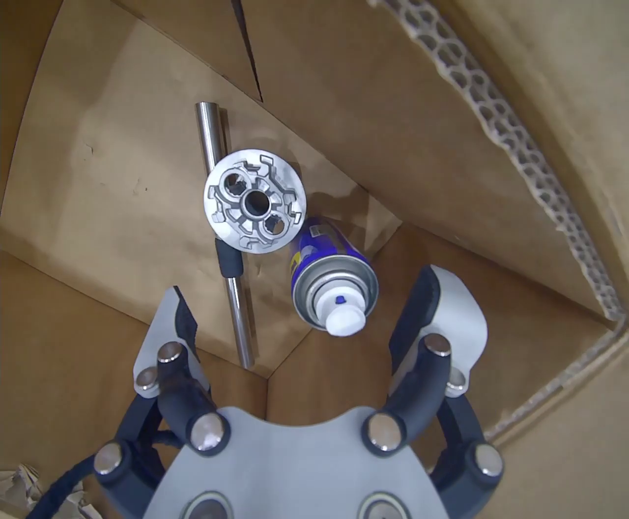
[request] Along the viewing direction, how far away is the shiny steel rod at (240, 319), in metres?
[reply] That's 0.227 m.
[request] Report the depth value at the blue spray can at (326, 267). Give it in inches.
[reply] Looks like 4.7 in.
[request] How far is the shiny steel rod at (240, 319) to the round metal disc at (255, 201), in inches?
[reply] My estimate is 4.8 in.
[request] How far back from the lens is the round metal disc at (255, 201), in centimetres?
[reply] 15.1 cm from the camera.
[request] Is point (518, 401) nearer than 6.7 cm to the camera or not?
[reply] No
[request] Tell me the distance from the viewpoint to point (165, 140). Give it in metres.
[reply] 0.171 m, roughly.
